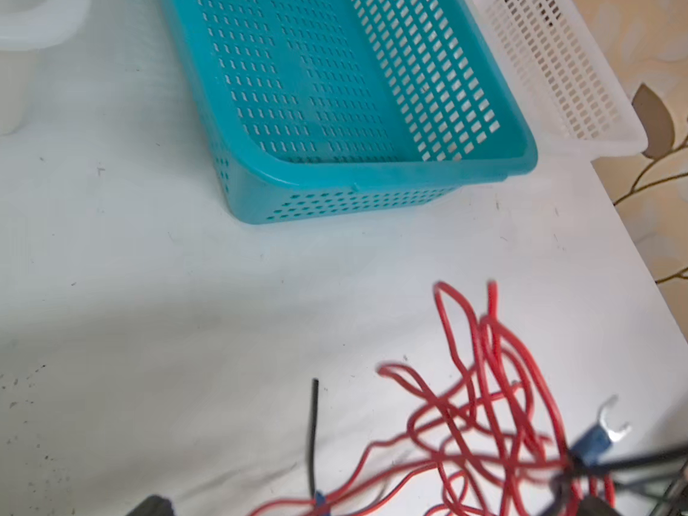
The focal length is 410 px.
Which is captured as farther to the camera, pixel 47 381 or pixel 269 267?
pixel 269 267

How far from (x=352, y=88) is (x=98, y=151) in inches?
9.19

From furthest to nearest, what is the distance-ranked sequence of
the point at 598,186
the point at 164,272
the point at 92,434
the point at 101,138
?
the point at 598,186 > the point at 101,138 > the point at 164,272 > the point at 92,434

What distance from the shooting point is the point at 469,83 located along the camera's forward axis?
0.36m

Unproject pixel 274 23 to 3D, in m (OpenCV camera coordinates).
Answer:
(-0.062, -0.202, 0.399)

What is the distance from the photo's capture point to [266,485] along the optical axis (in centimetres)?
22.9

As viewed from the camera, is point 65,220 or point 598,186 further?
point 598,186

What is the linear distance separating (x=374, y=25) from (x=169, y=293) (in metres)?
0.33

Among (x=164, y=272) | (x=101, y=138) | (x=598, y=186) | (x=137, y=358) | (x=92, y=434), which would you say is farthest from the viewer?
(x=598, y=186)

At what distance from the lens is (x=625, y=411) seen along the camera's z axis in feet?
1.34

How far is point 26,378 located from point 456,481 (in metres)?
0.27

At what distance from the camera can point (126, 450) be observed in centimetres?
21.0

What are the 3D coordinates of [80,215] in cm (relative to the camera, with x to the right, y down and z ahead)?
(-15.1, -2.2, 25.0)

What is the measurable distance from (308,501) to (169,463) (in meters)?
0.08

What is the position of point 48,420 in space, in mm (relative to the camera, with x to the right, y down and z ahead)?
(-141, 74, 202)

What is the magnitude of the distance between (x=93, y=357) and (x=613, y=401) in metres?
0.47

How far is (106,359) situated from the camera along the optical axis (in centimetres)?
22.3

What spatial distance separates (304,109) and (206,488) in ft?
0.94

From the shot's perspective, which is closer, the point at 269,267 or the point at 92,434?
the point at 92,434

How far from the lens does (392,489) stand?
0.26 metres

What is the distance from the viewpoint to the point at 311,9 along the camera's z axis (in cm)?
43.4

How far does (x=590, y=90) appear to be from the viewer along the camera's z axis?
51.8cm

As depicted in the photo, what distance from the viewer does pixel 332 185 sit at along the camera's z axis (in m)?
0.21
